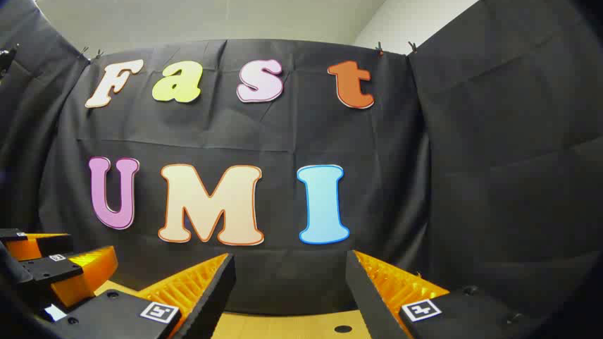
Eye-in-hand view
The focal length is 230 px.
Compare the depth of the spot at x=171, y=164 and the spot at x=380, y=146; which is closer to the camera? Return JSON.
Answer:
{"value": "spot at x=171, y=164"}
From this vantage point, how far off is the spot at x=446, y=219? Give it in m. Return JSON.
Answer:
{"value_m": 0.702}
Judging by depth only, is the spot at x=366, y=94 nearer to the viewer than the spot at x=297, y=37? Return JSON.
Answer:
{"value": true}
